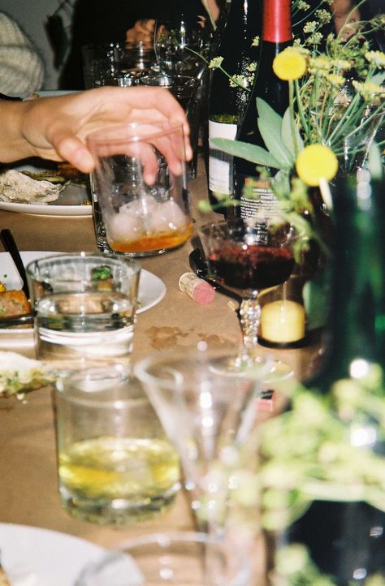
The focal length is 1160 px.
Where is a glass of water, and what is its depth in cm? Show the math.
Position in the image: (84, 308)
Endpoints: (82, 252), (84, 366)
Apparent size = sqrt((84 - 82)^2 + (366 - 252)^2) = 114 px
Actual size: about 9.1 cm
Distance = focal length * actual size / apparent size = 1160 * 9.1 / 114 = 92.6 cm
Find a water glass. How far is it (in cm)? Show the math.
Position in the image: (111, 448)
Endpoints: (88, 368), (132, 521)
Apparent size = sqrt((132 - 88)^2 + (521 - 368)^2) = 159 px
Actual size: about 10.3 cm
Distance = focal length * actual size / apparent size = 1160 * 10.3 / 159 = 75.1 cm
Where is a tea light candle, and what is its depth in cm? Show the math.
Position in the image: (283, 321)
Endpoints: (261, 323), (304, 320)
Apparent size = sqrt((304 - 261)^2 + (323 - 320)^2) = 43 px
Actual size: about 3.8 cm
Distance = focal length * actual size / apparent size = 1160 * 3.8 / 43 = 102.5 cm
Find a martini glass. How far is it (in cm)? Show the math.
Position in the image: (202, 420)
Endpoints: (192, 349), (220, 534)
Apparent size = sqrt((220 - 192)^2 + (534 - 349)^2) = 187 px
Actual size: about 11.4 cm
Distance = focal length * actual size / apparent size = 1160 * 11.4 / 187 = 70.7 cm
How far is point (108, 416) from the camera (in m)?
0.748
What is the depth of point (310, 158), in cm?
79.8
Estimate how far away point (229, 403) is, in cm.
70.9
